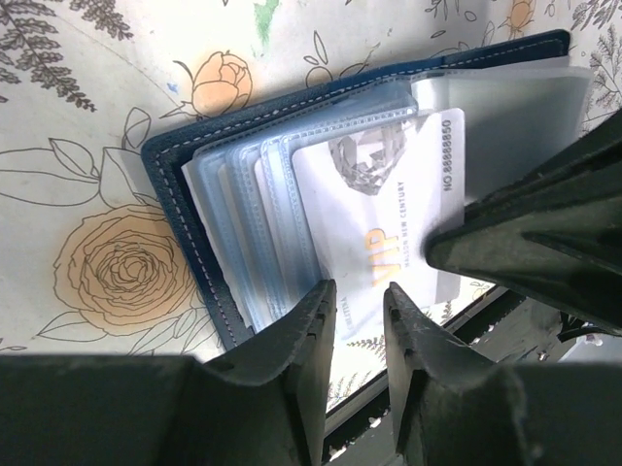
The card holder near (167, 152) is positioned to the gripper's left.
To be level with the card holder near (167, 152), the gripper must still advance 0.5 cm.
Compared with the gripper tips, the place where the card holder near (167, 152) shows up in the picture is higher.
